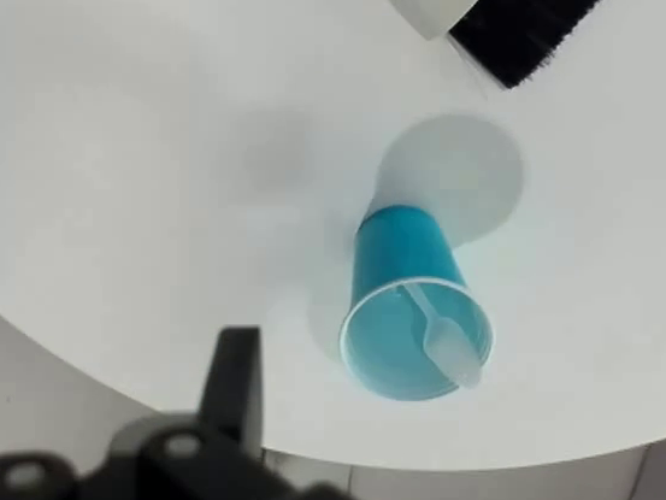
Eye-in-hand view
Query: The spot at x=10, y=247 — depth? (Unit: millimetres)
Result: I'd estimate 610 millimetres.
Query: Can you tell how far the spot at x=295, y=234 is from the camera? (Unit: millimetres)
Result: Roughly 629 millimetres.
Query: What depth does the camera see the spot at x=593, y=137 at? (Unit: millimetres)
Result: 606 millimetres or so.
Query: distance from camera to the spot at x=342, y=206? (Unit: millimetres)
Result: The spot at x=342, y=206 sits about 620 millimetres away.
